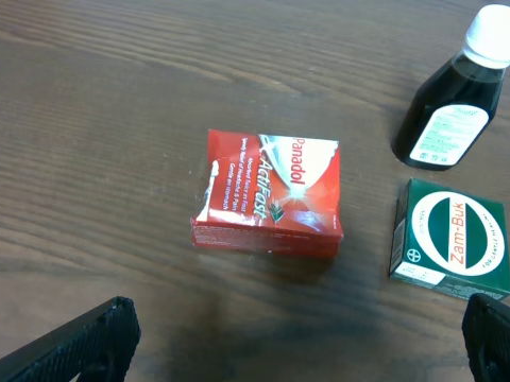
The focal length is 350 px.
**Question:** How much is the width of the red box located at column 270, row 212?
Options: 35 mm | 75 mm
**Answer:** 75 mm

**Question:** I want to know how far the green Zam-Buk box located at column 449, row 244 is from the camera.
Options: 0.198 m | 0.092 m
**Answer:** 0.198 m

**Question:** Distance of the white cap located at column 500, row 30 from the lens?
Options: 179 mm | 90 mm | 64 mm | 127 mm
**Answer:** 179 mm

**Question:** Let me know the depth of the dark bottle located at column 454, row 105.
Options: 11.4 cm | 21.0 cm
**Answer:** 21.0 cm

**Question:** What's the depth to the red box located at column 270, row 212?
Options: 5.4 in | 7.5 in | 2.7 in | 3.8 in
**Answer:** 7.5 in

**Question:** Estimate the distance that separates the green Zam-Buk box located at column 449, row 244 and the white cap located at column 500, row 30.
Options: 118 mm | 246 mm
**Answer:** 118 mm

